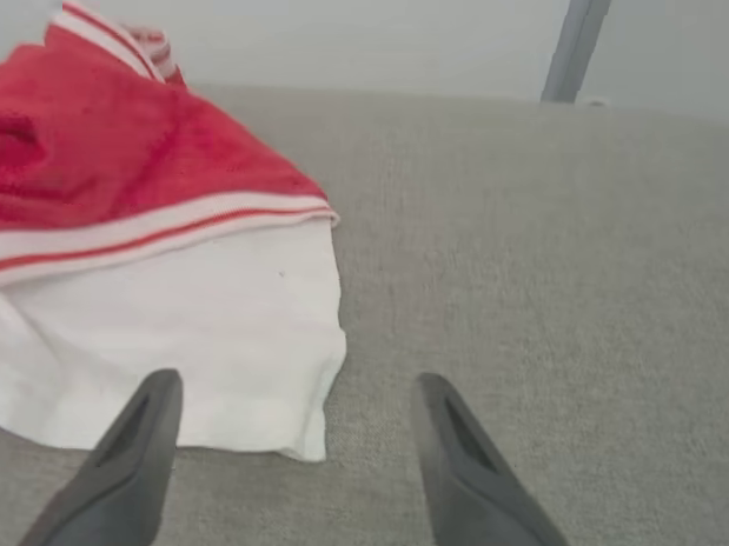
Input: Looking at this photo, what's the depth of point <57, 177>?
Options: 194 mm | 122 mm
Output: 194 mm
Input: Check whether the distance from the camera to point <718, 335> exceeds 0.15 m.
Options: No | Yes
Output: Yes
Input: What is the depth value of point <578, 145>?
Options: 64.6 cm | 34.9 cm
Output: 34.9 cm
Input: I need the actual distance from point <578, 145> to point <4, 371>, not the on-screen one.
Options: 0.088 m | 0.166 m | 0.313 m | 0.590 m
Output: 0.313 m
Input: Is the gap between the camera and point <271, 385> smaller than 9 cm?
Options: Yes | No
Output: No
